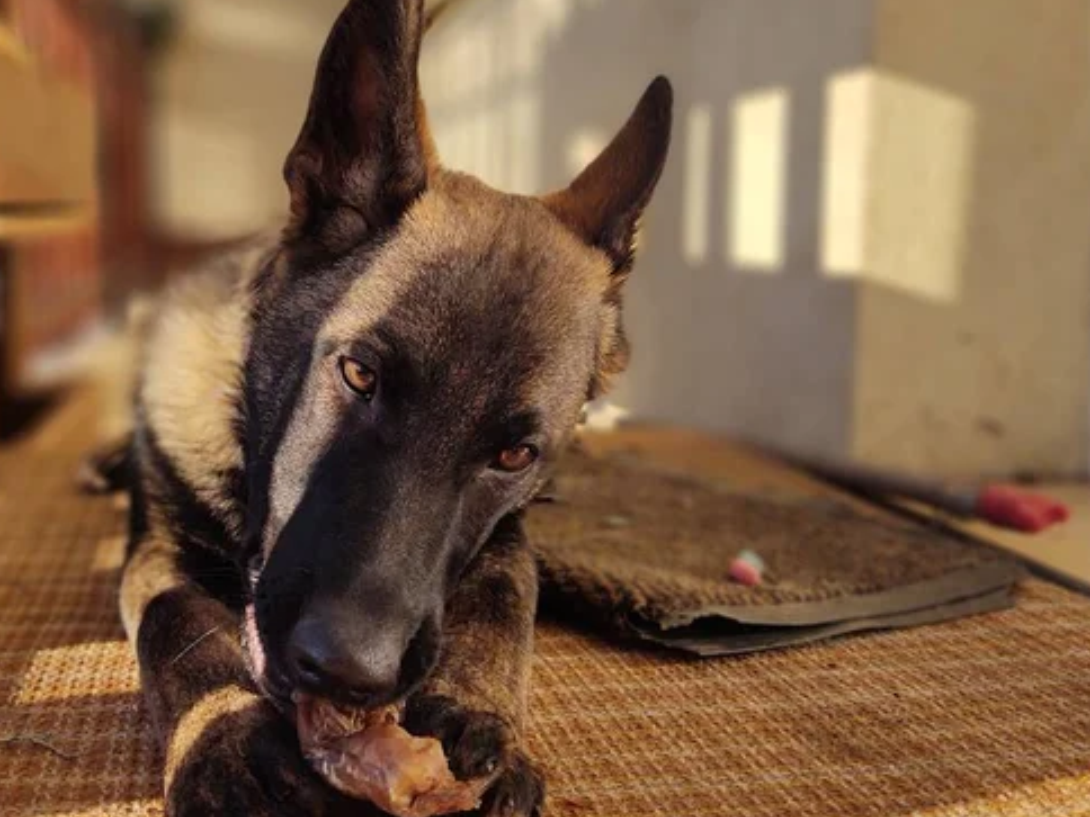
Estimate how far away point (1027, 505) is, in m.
0.744
